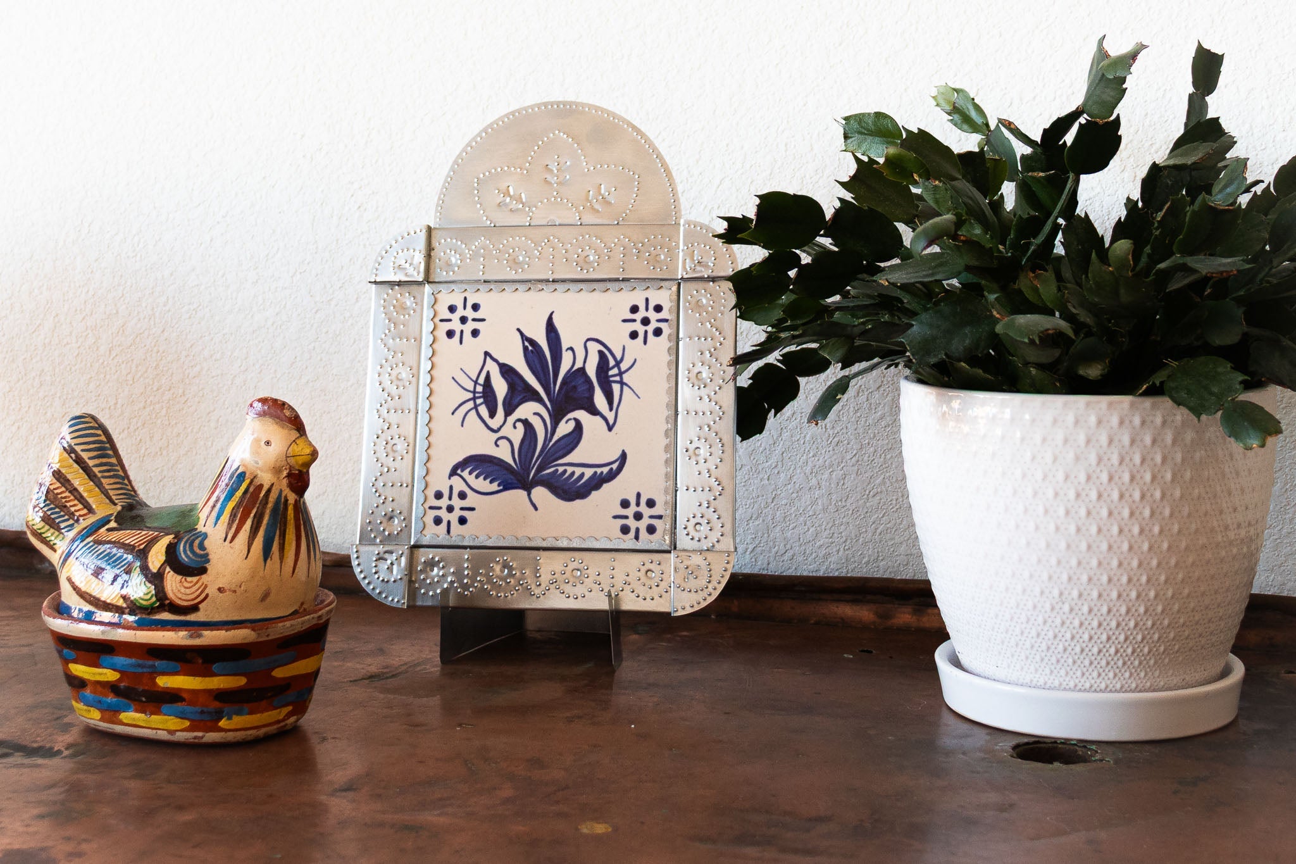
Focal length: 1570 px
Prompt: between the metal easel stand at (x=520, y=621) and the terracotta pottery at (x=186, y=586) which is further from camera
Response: the metal easel stand

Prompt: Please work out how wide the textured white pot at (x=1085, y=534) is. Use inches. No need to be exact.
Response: approx. 7 inches

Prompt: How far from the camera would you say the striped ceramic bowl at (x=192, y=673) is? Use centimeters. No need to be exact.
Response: approx. 71 centimeters

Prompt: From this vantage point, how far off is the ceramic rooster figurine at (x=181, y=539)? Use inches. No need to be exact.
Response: approx. 28 inches

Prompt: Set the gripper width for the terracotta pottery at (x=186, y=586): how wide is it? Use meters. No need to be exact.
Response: approx. 0.16 meters

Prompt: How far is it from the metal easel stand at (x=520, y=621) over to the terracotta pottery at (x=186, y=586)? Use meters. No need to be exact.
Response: approx. 0.27 meters

